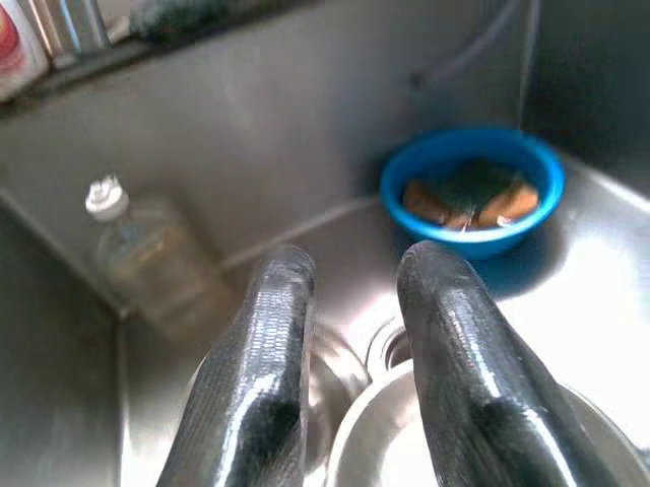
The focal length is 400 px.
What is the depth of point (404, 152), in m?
0.416
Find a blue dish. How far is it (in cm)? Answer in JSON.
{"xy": [437, 152], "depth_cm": 42.0}
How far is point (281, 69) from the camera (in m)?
0.333
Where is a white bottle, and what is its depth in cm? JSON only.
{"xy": [154, 263], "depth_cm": 31.6}
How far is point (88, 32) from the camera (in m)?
0.156
